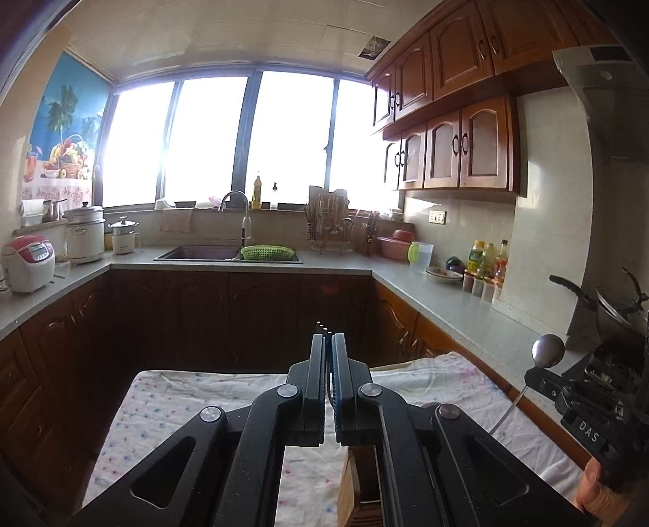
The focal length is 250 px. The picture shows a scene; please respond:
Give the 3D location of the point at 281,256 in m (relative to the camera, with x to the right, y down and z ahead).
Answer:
(-0.228, -0.103, 1.239)

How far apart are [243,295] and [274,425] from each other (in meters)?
1.090

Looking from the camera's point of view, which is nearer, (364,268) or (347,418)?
(347,418)

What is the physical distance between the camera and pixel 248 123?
1.356 metres

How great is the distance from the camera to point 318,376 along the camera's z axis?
0.089 meters

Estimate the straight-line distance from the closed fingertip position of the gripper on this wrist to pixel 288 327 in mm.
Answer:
1095

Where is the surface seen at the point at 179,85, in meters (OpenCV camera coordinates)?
(-1.028, -1.330, 1.138)

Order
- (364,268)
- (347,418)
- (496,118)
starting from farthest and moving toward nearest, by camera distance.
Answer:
(364,268)
(496,118)
(347,418)

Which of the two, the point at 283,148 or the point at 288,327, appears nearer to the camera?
the point at 288,327

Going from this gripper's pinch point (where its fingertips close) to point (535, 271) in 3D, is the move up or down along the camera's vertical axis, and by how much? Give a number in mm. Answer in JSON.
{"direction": "up", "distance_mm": 53}

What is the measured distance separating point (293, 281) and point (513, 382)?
94.8 cm

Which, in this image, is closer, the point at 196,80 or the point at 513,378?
the point at 513,378

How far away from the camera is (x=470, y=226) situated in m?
1.200

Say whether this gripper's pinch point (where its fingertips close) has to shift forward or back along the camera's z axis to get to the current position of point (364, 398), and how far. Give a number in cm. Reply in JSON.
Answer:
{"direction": "back", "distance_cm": 5.6}

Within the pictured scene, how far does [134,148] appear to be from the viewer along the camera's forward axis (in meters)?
1.201

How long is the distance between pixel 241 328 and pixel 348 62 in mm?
1882

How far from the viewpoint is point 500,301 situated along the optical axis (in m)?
0.771

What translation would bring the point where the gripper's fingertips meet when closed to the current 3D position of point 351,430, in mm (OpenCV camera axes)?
(7, 12, -64)

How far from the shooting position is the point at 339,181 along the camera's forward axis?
166.9 centimetres

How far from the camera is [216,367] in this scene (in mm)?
1140

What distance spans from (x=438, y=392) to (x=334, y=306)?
0.862 m

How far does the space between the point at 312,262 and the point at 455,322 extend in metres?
0.750

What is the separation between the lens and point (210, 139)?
1338mm

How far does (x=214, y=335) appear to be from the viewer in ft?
3.609

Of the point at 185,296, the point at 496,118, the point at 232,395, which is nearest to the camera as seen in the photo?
the point at 232,395

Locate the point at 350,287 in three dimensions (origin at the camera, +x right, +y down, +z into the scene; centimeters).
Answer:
(10.8, 5.0, 121.3)

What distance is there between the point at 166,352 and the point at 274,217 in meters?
0.992
